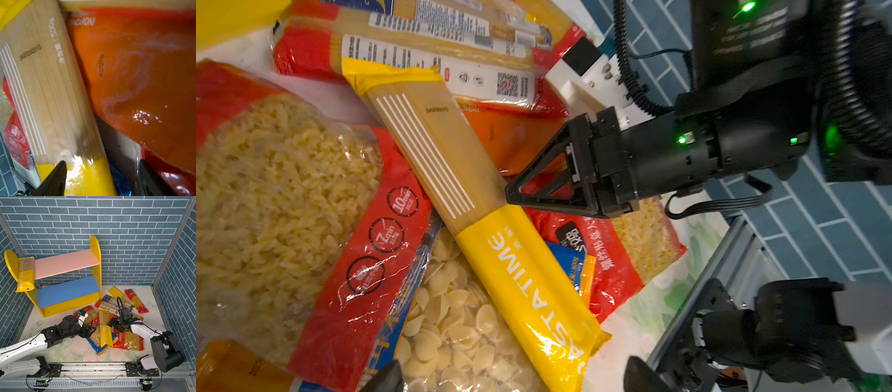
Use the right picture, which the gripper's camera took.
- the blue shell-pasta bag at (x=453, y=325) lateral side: left
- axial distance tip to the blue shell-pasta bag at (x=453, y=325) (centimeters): 9.1
